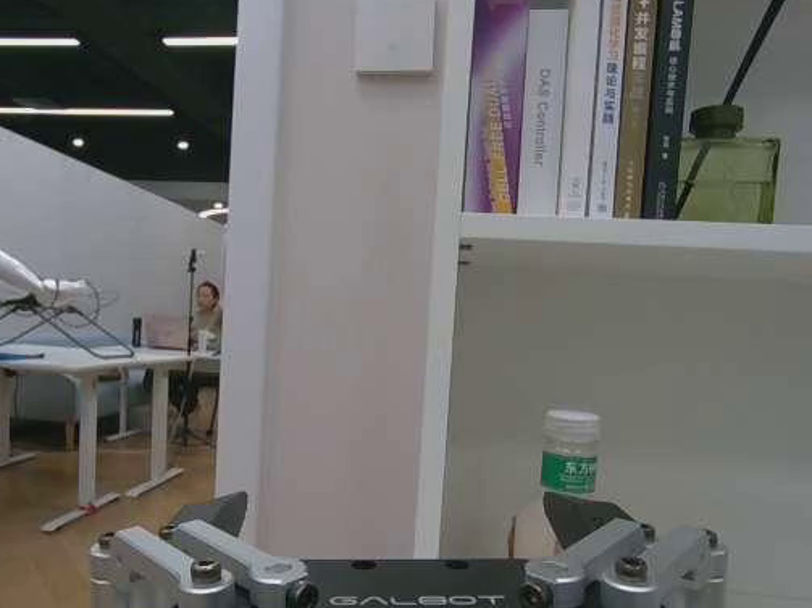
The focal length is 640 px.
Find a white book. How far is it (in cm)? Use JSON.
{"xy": [549, 23], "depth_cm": 49.1}
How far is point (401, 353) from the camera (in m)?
0.714
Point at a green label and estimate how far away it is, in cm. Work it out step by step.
Pixel: (564, 471)
Endpoints: (541, 471), (595, 476)
Span in pixels = √((595 − 541)² + (476 − 471)²) = 54 px
True span ≈ 3.9 cm
Distance = focal length × true span ÷ span in pixels = 640 × 3.9 ÷ 54 = 46.2 cm
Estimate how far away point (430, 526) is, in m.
0.462
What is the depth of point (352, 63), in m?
0.707
